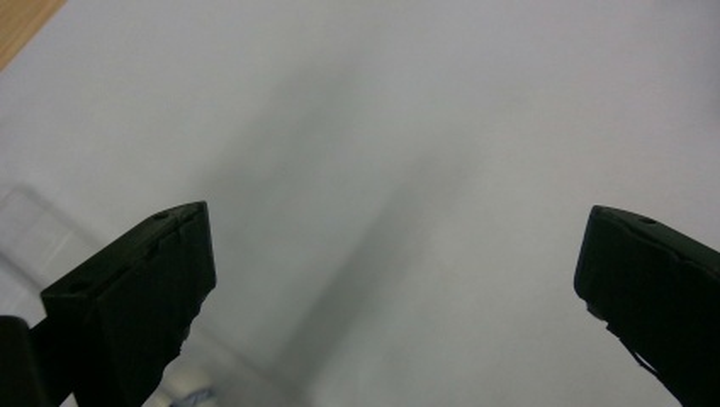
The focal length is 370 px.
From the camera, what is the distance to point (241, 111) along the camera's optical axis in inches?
8.87

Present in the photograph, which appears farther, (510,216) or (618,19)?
(618,19)

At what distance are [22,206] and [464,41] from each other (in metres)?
0.286

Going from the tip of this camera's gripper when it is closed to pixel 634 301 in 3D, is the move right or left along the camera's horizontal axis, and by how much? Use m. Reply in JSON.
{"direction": "right", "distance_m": 0.044}

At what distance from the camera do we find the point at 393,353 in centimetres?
20.0

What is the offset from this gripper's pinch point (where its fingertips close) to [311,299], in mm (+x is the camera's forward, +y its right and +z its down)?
(92, -37, 46)

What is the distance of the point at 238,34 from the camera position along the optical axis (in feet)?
0.768

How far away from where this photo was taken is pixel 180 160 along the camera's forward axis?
0.220 m

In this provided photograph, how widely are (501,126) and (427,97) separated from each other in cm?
4.8

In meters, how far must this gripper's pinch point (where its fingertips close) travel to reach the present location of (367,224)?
0.099

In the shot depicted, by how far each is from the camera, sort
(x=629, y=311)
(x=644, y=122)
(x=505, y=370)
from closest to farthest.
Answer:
(x=629, y=311)
(x=505, y=370)
(x=644, y=122)

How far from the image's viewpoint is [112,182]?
0.715 ft

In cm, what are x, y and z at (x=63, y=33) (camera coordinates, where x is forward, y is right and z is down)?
(23.5, -19.0, -11.0)

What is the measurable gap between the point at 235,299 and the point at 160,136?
10.9 cm

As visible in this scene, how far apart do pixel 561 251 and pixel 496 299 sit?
1.83 inches

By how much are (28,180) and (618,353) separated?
0.353 m

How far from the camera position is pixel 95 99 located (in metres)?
0.227

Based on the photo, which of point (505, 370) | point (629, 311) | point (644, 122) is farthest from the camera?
point (644, 122)

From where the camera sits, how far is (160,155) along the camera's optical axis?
0.220 m

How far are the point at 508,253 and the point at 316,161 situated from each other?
0.123m

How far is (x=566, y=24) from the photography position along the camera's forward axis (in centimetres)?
23.4

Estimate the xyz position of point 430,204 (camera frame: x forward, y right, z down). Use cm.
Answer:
(21.4, 4.1, 0.0)

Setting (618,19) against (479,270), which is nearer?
(479,270)

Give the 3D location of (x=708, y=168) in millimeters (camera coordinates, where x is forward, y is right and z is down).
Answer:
(216, 206, -21)

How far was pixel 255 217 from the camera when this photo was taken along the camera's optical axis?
214 millimetres

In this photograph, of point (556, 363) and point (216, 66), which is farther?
point (216, 66)

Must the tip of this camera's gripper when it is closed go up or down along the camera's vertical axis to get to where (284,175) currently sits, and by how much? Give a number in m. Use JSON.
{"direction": "up", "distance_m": 0.024}
